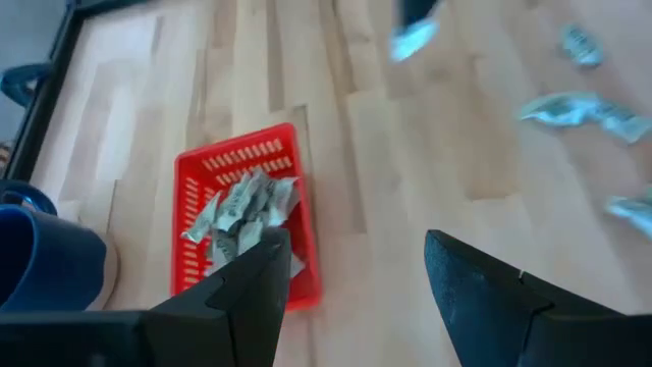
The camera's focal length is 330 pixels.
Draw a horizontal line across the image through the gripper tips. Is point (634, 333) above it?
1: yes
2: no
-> 2
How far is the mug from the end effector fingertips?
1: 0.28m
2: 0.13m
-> 1
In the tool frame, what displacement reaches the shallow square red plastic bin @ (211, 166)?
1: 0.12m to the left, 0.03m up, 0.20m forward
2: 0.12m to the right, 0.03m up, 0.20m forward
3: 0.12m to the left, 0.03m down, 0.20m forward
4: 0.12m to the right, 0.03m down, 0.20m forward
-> 3
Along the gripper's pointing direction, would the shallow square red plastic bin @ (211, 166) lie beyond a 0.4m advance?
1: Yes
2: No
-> 2
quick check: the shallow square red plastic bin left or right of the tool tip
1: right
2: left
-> 2
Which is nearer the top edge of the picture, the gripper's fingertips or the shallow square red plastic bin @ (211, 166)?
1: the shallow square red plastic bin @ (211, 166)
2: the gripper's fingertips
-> 1
